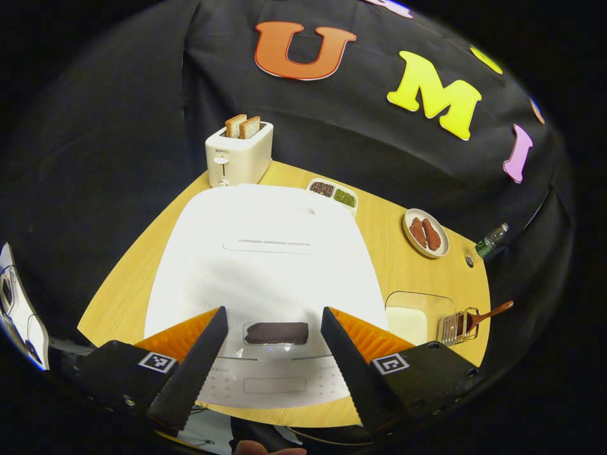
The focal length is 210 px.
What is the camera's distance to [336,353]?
11.0cm

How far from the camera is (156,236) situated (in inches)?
14.00

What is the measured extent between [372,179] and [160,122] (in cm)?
79.8

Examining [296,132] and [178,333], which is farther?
[296,132]

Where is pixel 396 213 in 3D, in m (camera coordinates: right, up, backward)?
(0.294, 0.051, -0.590)

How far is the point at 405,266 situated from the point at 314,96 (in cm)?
61.1

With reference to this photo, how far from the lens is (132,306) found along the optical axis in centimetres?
24.5

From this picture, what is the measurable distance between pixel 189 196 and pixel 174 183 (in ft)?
1.29

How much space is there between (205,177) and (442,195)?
83.1 cm

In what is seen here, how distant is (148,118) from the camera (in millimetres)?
426

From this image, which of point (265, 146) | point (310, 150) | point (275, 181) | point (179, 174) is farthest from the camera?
point (179, 174)

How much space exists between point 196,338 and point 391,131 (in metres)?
0.72

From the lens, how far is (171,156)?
0.62 meters

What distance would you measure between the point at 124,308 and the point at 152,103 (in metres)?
0.69

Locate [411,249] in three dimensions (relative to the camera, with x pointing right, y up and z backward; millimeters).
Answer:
(302, -68, -499)

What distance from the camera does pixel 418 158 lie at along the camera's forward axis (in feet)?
1.91

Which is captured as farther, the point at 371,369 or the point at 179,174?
the point at 179,174

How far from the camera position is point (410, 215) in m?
0.58

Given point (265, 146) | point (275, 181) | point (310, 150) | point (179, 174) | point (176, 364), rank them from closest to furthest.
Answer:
point (176, 364) → point (265, 146) → point (275, 181) → point (310, 150) → point (179, 174)

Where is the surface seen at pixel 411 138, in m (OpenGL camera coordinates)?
(0.366, 0.331, -0.541)

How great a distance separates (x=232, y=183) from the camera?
45.3 cm

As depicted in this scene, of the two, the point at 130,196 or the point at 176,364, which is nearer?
the point at 176,364

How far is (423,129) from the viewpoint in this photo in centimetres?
50.2
